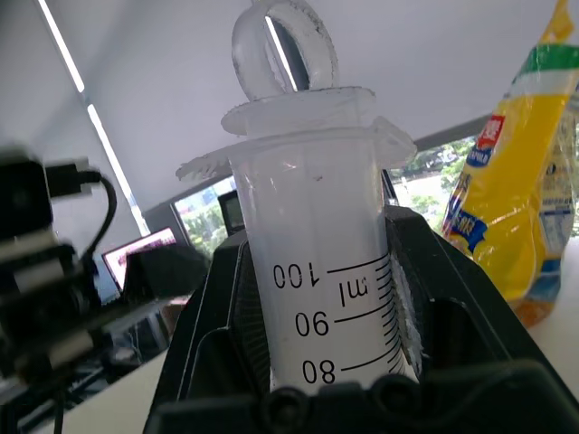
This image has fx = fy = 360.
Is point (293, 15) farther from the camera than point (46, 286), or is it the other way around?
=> Point (46, 286).
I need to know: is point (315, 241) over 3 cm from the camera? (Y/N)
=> Y.
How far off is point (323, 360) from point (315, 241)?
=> Roughly 2.7 cm.
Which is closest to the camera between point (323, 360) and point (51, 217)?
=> Point (323, 360).
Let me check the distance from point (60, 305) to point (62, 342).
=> Roughly 1.7 cm.
